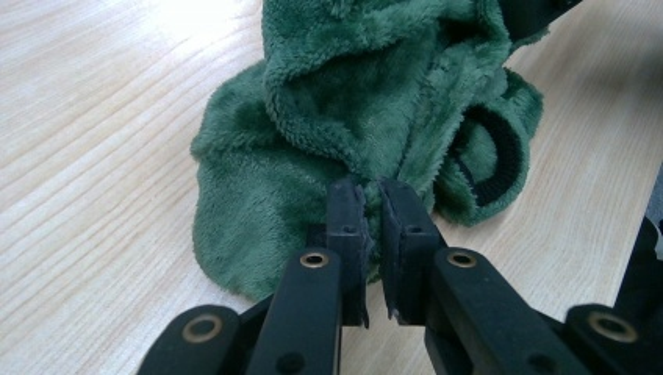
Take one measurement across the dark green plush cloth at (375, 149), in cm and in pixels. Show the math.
Real size ≈ 14.0 cm
Edge pixels: (191, 149), (527, 149)
Size in the image = 527 - 191 = 336 px
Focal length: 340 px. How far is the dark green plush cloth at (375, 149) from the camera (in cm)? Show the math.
Distance from the camera = focal length * real size / size in the image = 340 * 14.0 / 336 = 14.2 cm
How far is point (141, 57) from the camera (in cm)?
19.8
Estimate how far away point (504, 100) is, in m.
0.154
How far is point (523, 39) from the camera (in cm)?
14.2
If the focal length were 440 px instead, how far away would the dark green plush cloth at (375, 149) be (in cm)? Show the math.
Distance from the camera = focal length * real size / size in the image = 440 * 14.0 / 336 = 18.3 cm
